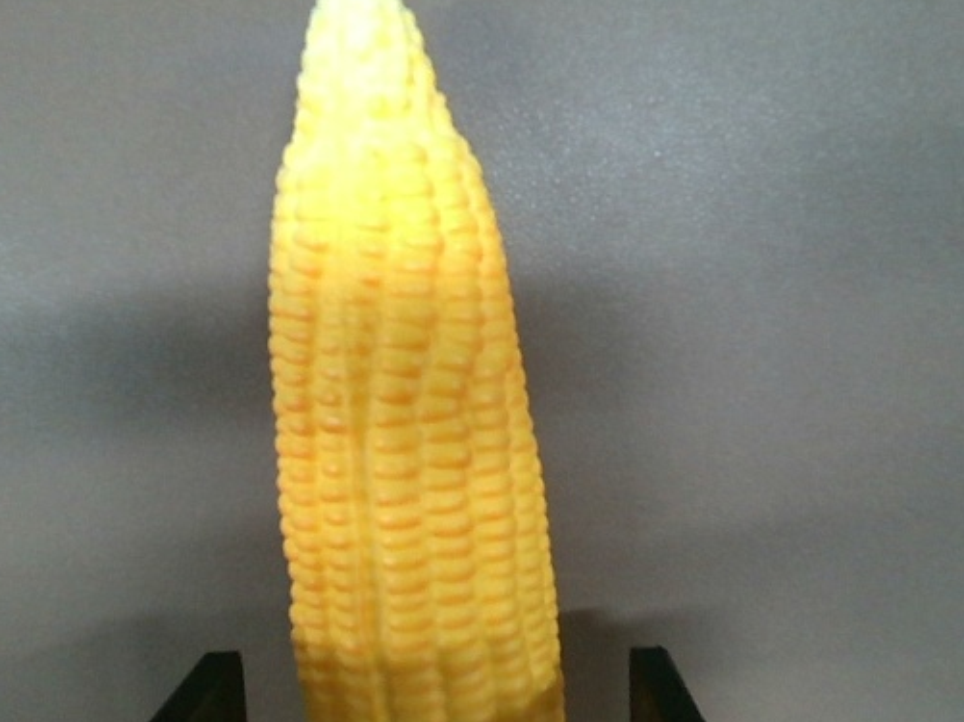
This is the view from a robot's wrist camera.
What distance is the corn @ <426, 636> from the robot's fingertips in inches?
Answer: 1.7 inches
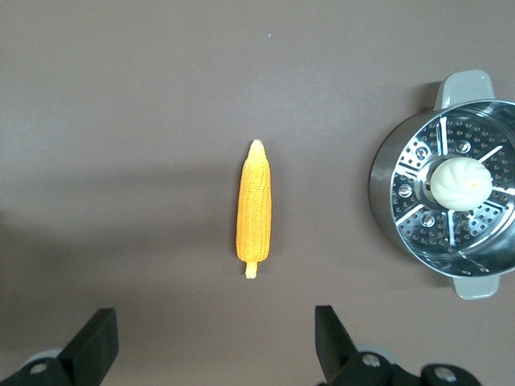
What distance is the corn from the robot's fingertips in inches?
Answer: 12.7 inches
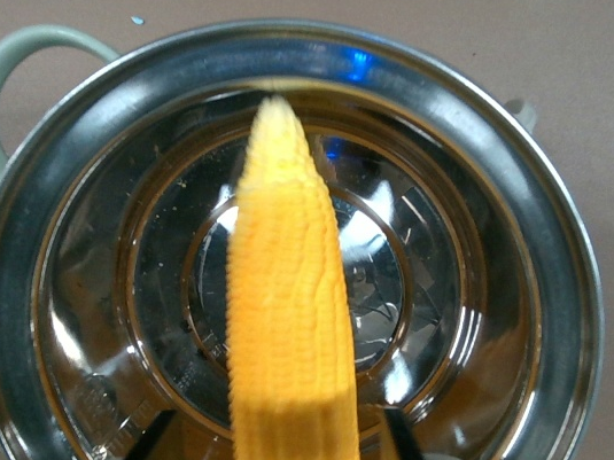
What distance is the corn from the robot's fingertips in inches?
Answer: 1.4 inches
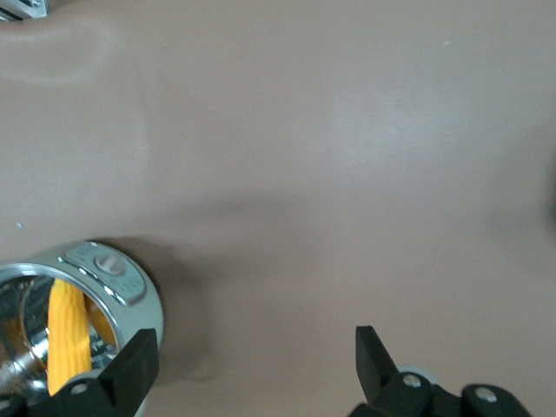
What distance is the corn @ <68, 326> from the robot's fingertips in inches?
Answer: 16.7 inches
